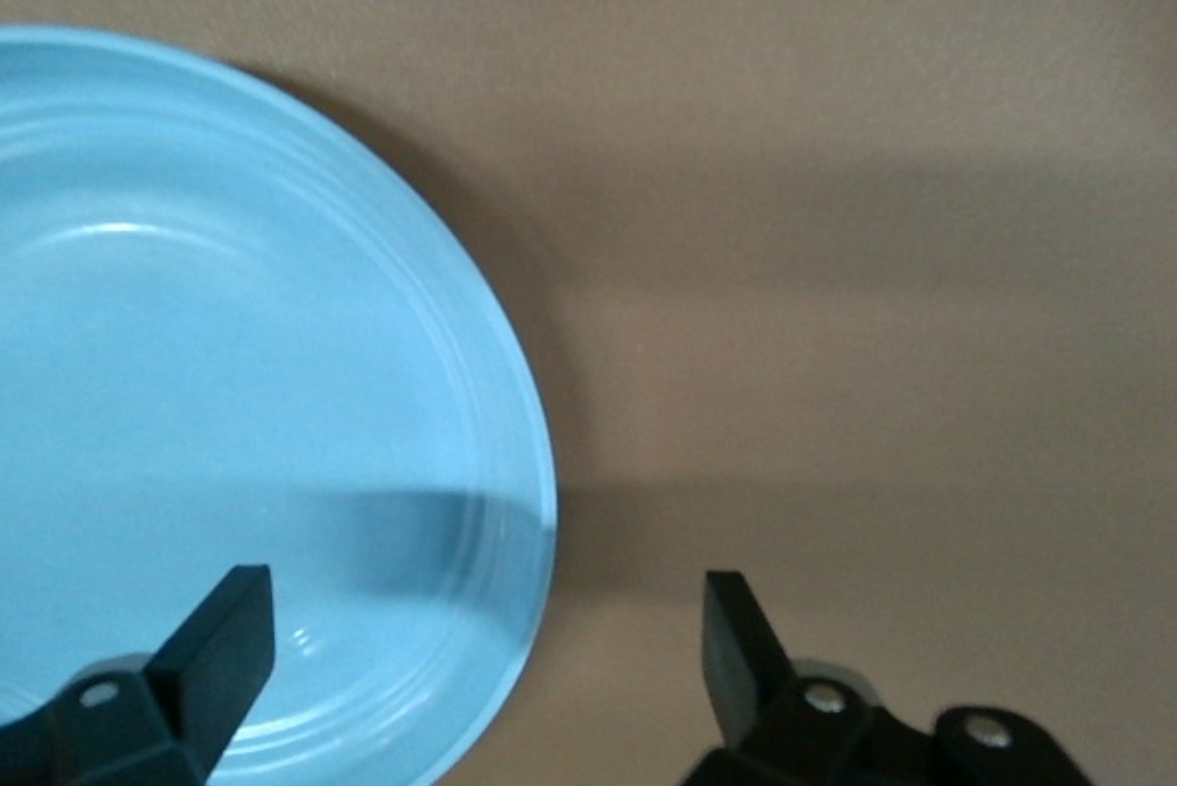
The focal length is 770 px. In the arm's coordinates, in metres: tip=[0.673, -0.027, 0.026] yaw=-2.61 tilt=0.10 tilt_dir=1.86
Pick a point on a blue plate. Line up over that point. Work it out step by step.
Blue plate: at (203, 347)
Where the gripper would land: (499, 556)
Offset right in the picture: about -0.067 m
Offset up in the picture: about 0.049 m
Picture right, in the arm's axes = (cos(yaw), sin(yaw)) = (cos(-2.61), sin(-2.61)) = (-0.862, -0.507)
Picture up, in the arm's axes = (-sin(yaw), cos(yaw)) = (0.507, -0.862)
Move = offset right * picture right + offset up * picture up = -0.067 * (-0.862, -0.507) + 0.049 * (0.507, -0.862) = (0.083, -0.008) m
Goal = tip + move = (0.673, -0.027) + (0.083, -0.008) = (0.756, -0.035) m
Length of the move = sqrt(0.083^2 + (-0.008)^2) = 0.083 m
Lined up already (within 0.02 m)? 0.083 >= 0.02, so no
